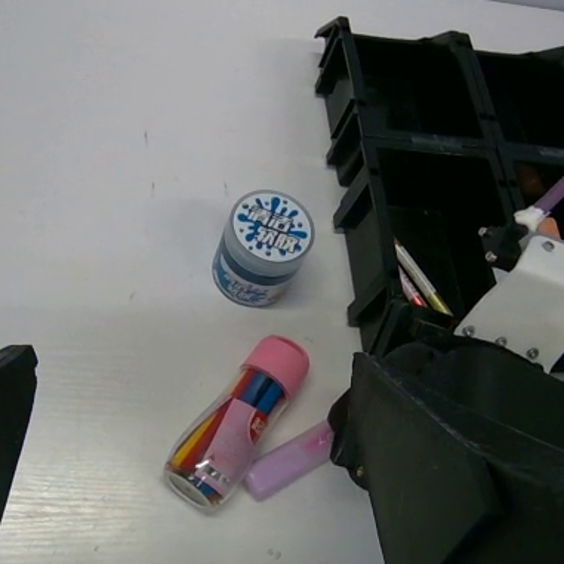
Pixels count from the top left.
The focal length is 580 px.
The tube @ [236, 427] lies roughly 239 millimeters from the fingertips.
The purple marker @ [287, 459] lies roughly 274 millimeters from the fingertips.
